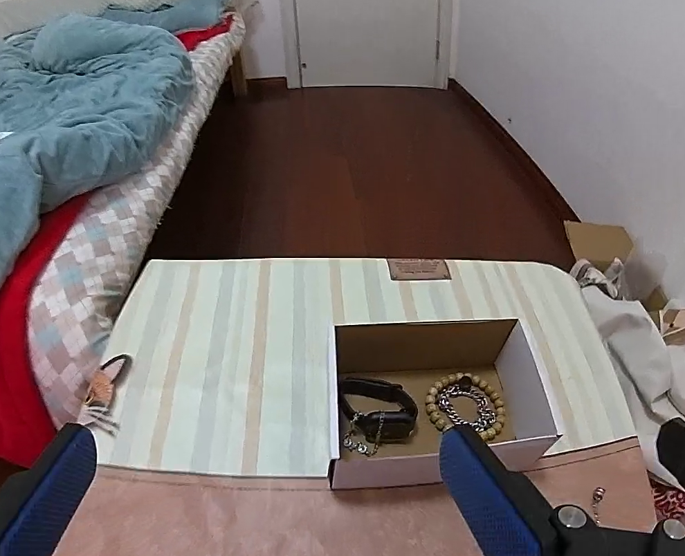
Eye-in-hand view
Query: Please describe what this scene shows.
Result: A gripper reaches over a table with a striped cover, where an open box holds bracelets and a dark wristband. A bed with rumpled bedding is on the left, and a door stands at the far end of the room. Some cardboard and pale fabric are on the right.
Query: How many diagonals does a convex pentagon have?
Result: A convex pentagon has five diagonals.
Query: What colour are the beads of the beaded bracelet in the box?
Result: The beads are a yellowish tan.
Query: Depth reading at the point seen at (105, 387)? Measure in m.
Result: Estimated at 0.371 m.
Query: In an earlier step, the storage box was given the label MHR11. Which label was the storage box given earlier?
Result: MHR11
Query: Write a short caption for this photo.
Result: A robot gripper above an open box of wrist accessories in a bedroom.
